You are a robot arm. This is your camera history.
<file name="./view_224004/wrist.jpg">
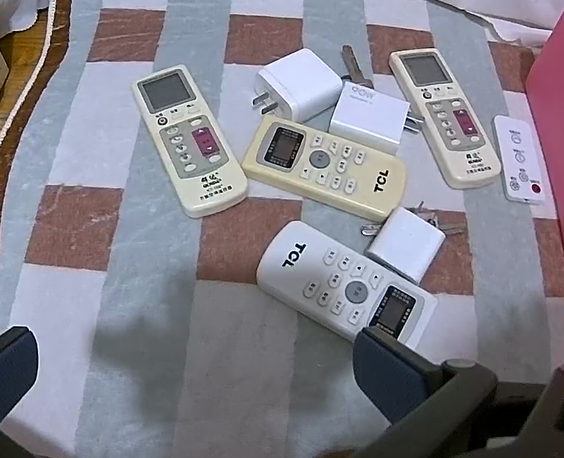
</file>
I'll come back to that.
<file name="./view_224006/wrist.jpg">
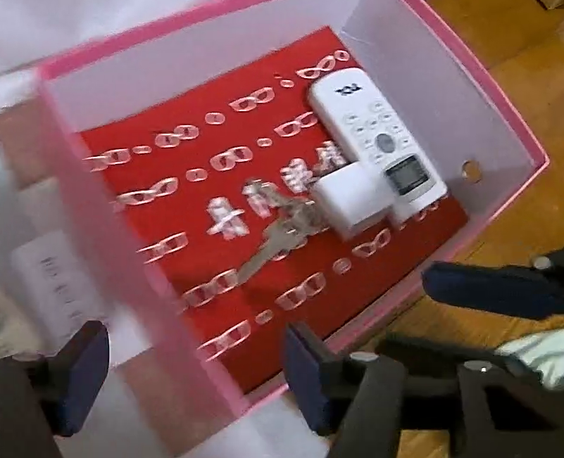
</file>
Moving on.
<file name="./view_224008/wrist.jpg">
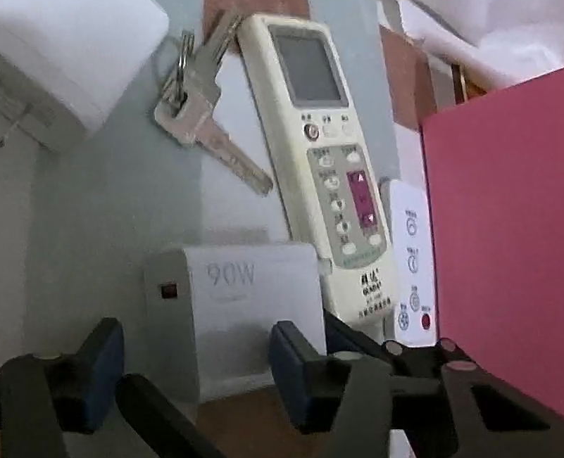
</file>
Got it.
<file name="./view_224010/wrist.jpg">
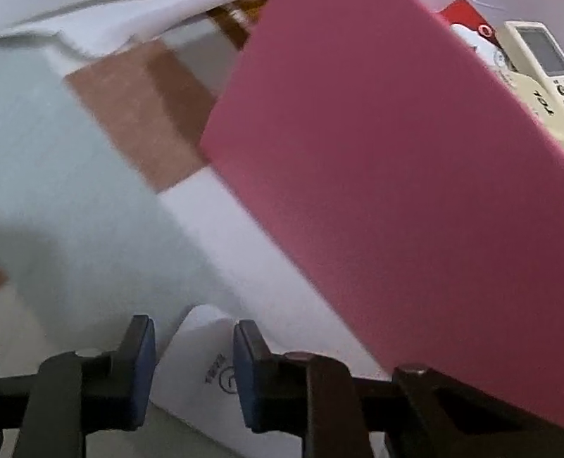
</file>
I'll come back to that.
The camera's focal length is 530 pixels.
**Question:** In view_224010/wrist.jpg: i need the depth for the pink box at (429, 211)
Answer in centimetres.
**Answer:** 14.8 cm

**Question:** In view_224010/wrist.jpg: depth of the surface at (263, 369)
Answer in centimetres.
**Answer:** 11.0 cm

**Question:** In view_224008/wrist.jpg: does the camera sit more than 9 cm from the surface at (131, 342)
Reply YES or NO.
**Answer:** YES

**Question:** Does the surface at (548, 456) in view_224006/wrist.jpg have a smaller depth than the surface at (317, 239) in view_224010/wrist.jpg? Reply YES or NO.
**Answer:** YES

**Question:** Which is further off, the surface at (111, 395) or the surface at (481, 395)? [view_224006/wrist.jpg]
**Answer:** the surface at (111, 395)

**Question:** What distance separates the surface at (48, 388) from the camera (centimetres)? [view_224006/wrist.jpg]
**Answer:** 9.1 cm

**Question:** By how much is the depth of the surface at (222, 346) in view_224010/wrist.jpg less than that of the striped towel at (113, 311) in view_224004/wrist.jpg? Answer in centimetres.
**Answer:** 17.3 cm

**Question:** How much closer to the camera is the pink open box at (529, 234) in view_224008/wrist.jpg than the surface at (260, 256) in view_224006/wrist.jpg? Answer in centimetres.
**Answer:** 7.7 cm

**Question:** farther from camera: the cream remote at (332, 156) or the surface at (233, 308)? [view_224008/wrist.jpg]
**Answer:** the cream remote at (332, 156)

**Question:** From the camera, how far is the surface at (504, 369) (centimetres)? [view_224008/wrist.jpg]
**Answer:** 25.3 cm

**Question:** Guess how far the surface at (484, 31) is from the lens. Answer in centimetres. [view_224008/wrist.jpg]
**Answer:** 34.4 cm

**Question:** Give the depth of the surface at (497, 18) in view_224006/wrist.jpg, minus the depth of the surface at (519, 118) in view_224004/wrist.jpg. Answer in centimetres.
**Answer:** 14.1 cm

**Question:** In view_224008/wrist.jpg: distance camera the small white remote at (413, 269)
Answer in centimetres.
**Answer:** 27.1 cm

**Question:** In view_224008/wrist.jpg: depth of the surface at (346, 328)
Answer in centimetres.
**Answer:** 19.5 cm

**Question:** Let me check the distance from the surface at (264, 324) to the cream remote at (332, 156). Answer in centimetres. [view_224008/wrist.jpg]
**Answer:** 9.0 cm

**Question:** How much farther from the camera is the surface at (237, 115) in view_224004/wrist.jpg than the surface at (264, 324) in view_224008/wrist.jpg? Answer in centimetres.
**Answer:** 26.7 cm

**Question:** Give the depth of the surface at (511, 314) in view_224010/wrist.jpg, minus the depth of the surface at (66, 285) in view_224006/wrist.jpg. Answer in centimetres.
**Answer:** -16.5 cm

